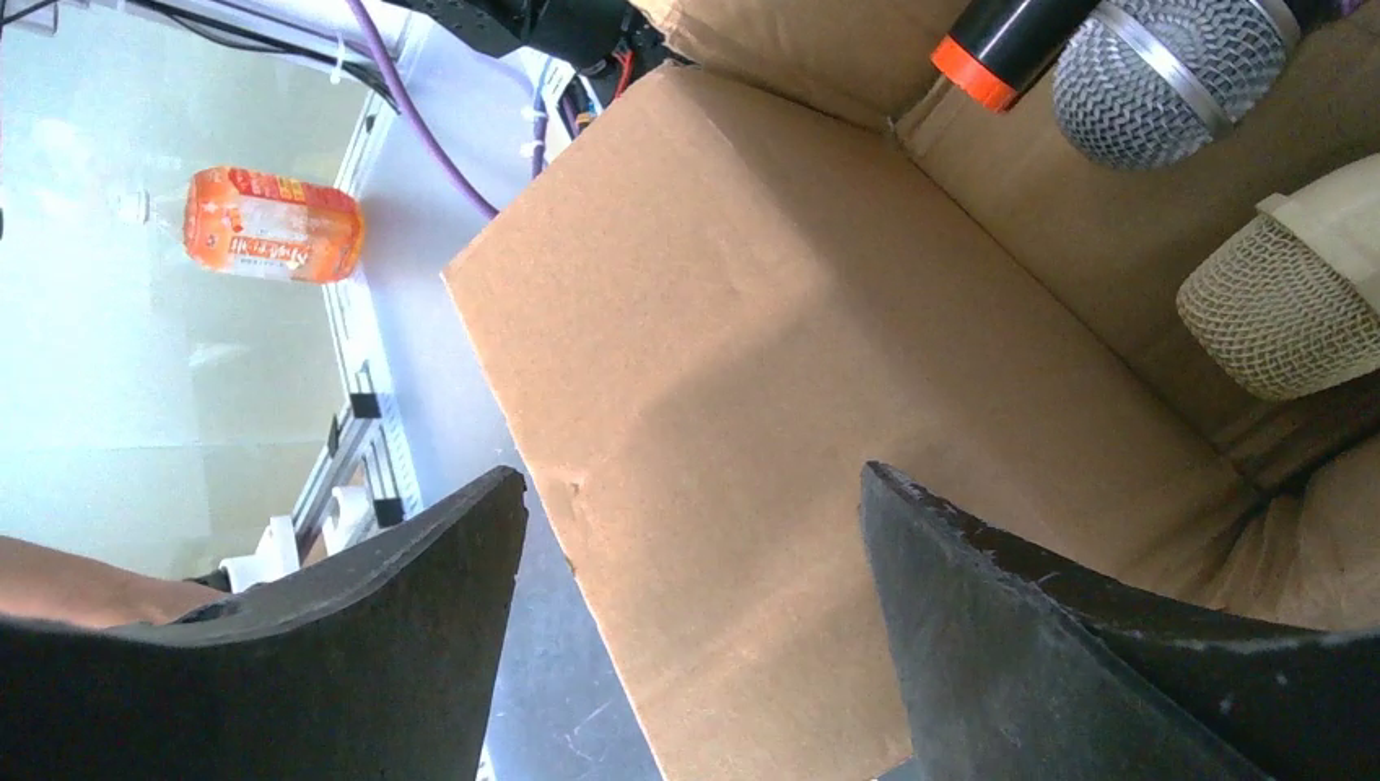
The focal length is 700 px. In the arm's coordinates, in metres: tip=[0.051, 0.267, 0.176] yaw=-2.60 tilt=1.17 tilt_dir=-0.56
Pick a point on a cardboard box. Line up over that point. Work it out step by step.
Cardboard box: pixel (778, 296)
Where the gripper would land: (772, 470)
Error right in the picture ≈ -0.002 m
Error up in the picture ≈ 0.043 m
Picture right, in the arm's axes = (cos(yaw), sin(yaw)) = (cos(-2.60), sin(-2.60)) = (-0.857, -0.516)
Picture up, in the arm's axes = (-sin(yaw), cos(yaw)) = (0.516, -0.857)
Move = error right × picture right + error up × picture up = -0.002 × (-0.857, -0.516) + 0.043 × (0.516, -0.857) = (0.024, -0.036) m
Target = tip + move = (0.051, 0.267) + (0.024, -0.036) = (0.075, 0.231) m
Length of the move = √(0.024² + (-0.036)²) = 0.043 m
Lined up to begin with (within 0.02 m)? 0.043 ≥ 0.02, so no
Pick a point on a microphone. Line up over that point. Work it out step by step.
Microphone: pixel (1281, 293)
Where the gripper would land: (772, 470)
Error right in the picture ≈ 0.087 m
Error up in the picture ≈ 0.042 m
Picture right, in the arm's axes = (cos(yaw), sin(yaw)) = (cos(-2.60), sin(-2.60)) = (-0.857, -0.516)
Picture up, in the arm's axes = (-sin(yaw), cos(yaw)) = (0.516, -0.857)
Move = error right × picture right + error up × picture up = 0.087 × (-0.857, -0.516) + 0.042 × (0.516, -0.857) = (-0.053, -0.081) m
Target = tip + move = (0.051, 0.267) + (-0.053, -0.081) = (-0.002, 0.186) m
Length of the move = √((-0.053)² + (-0.081)²) = 0.097 m
Lined up to begin with (within 0.02 m)? 0.097 ≥ 0.02, so no
